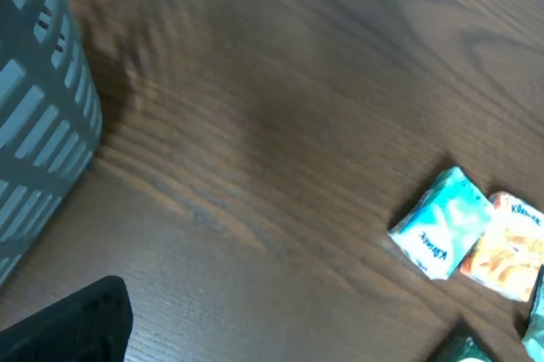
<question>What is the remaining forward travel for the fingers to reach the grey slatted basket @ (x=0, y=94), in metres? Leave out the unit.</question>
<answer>0.077</answer>
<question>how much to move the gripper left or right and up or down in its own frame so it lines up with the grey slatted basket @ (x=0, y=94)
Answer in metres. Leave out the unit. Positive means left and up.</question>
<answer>(0.120, 0.021)</answer>
